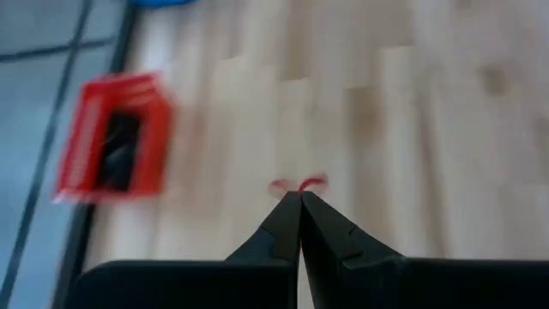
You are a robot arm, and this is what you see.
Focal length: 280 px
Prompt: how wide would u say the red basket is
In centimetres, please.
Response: 11.4

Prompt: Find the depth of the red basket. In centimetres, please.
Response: 33.8

